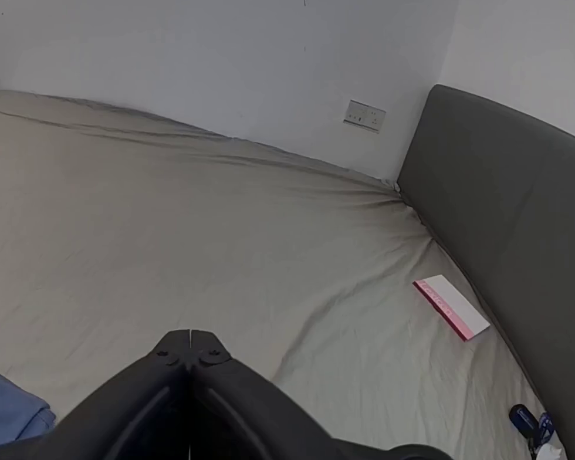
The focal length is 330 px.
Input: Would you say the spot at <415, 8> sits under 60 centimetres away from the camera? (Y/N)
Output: N
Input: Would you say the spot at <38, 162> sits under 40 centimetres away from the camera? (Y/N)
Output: N
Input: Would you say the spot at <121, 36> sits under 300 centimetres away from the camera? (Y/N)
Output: Y
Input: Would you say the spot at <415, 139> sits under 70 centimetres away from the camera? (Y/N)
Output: N
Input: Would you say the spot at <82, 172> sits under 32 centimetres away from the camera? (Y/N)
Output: N
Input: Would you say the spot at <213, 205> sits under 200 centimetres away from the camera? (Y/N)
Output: Y
